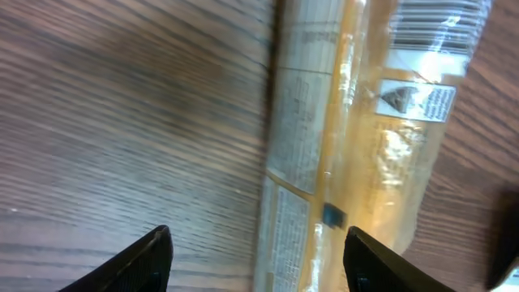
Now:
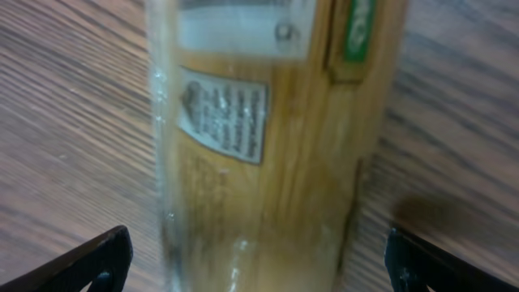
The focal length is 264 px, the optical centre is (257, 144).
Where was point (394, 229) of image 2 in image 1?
on the gripper
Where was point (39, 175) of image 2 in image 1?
[84, 197]
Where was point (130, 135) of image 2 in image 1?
[208, 137]
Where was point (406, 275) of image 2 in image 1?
on the gripper
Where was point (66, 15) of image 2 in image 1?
[150, 32]
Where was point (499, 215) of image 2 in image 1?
[445, 152]
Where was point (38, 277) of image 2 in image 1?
on the gripper
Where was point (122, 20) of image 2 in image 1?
[212, 39]
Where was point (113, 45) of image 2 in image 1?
[200, 59]
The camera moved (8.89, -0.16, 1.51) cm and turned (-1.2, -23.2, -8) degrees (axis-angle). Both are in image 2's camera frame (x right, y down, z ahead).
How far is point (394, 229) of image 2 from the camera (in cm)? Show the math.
In image 1: it moves with the camera, so can't triangulate
Depth by eye ≈ 8.9 cm
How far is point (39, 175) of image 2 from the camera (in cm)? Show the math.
In image 1: (84, 197)
Lens distortion: small
Without the rotation = (84, 197) rotated by (1.2, 23.2, 8) degrees = (206, 170)
Shift in x = 206 - 39 = 167 px
Pixels from centre = 206 - 257 = -51 px
Depth = (focal length × move right - pixels from centre × move ahead) / shift = (264 × 8.89 - (-51) × 1.51) / 167 = (2346.96 - (-77.01)) / 167 = 2423.97 / 167 = 14.5 cm
